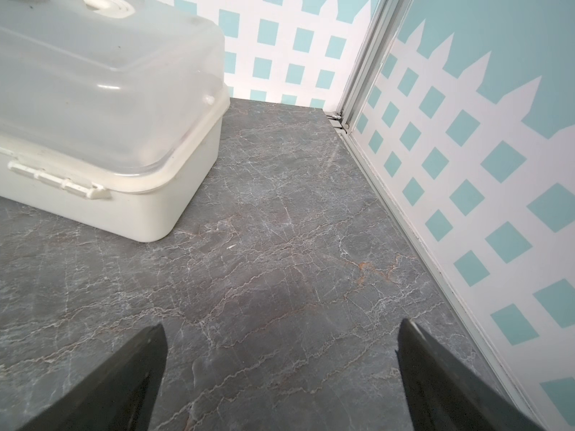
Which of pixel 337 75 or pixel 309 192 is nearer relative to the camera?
pixel 309 192

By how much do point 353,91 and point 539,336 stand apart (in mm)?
424

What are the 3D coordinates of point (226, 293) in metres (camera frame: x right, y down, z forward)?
(-0.049, 0.057, 0.190)

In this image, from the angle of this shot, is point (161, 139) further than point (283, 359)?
No

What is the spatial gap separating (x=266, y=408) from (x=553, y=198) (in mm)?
290

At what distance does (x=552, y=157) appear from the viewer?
225 mm

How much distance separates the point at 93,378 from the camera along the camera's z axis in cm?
6.3

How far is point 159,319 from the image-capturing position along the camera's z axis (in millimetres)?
166

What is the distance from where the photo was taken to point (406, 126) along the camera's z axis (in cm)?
38.0

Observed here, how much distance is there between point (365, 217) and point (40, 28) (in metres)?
0.297

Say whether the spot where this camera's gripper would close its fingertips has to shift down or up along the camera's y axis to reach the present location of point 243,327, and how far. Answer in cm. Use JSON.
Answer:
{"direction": "down", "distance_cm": 2.8}

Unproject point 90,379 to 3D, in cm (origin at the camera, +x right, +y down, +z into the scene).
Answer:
(-5.2, 4.0, 6.2)

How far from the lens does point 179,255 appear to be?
0.199m

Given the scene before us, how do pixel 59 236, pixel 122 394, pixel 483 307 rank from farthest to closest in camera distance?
pixel 483 307 > pixel 59 236 > pixel 122 394

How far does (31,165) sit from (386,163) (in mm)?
438

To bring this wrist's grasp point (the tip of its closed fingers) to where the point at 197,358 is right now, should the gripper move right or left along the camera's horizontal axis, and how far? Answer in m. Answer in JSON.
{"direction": "left", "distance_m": 0.056}

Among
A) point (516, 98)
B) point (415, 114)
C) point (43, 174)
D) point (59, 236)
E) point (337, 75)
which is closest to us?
point (43, 174)

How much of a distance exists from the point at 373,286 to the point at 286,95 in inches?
14.82

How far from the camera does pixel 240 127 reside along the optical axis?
1.153 ft

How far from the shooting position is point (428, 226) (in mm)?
351

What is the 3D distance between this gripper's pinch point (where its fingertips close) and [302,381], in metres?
0.091

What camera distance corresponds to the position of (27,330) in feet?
0.470

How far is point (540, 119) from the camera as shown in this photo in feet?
0.759

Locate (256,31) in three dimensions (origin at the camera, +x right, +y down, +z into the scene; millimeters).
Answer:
(-51, -279, 381)

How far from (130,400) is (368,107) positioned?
1.649 ft

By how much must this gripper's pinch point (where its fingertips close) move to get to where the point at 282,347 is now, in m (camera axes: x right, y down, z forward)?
(-0.001, 0.040, 0.080)
